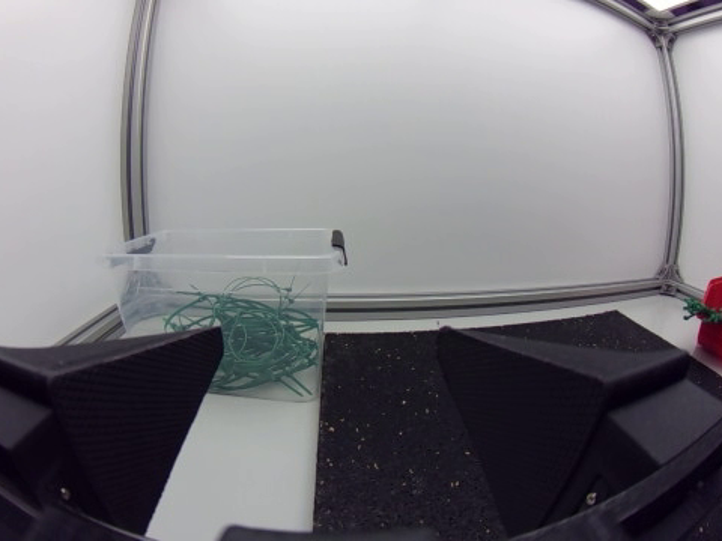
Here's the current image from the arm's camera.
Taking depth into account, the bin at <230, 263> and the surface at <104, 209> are 387 millimeters apart.
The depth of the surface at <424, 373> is 414 millimeters.
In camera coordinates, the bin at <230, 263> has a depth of 300 millimeters.
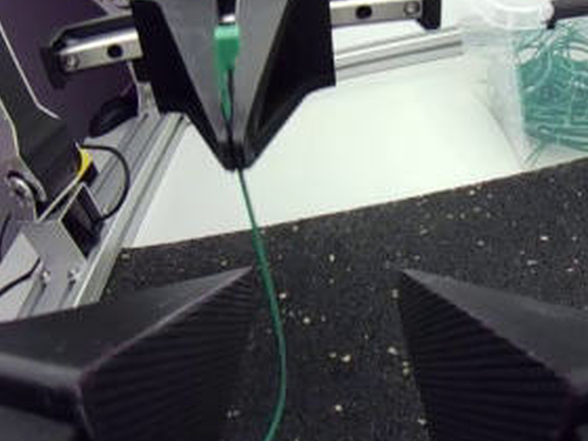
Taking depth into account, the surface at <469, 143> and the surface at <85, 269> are 427 millimeters apart.
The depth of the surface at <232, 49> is 99 millimeters.
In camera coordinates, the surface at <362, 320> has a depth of 343 millimeters.
